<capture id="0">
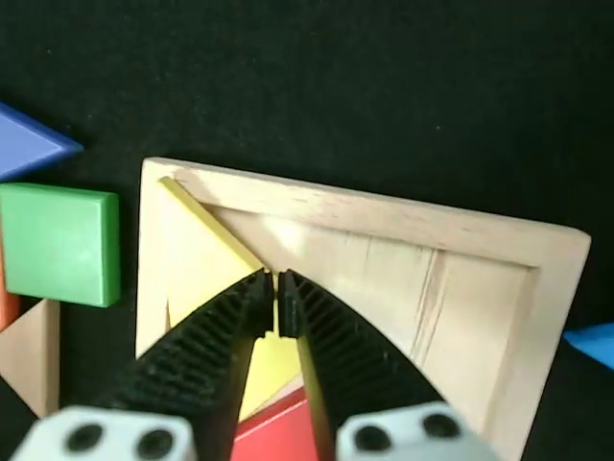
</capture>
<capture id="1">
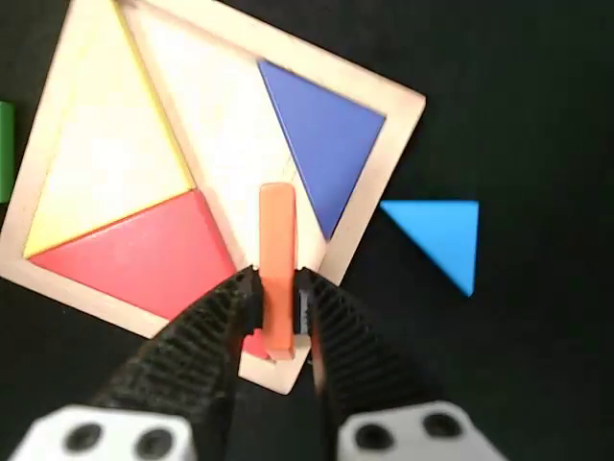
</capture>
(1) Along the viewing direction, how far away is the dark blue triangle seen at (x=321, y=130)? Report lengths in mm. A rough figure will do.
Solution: 153 mm.
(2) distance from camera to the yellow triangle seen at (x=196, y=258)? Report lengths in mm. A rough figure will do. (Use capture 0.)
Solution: 131 mm.
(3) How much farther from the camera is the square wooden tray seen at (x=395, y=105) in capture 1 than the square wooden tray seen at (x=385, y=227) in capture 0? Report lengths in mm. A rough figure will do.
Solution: 32 mm.
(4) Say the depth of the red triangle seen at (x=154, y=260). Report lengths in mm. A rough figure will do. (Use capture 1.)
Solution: 163 mm.
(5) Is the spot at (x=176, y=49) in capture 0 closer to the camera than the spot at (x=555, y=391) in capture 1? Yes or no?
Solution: Yes.
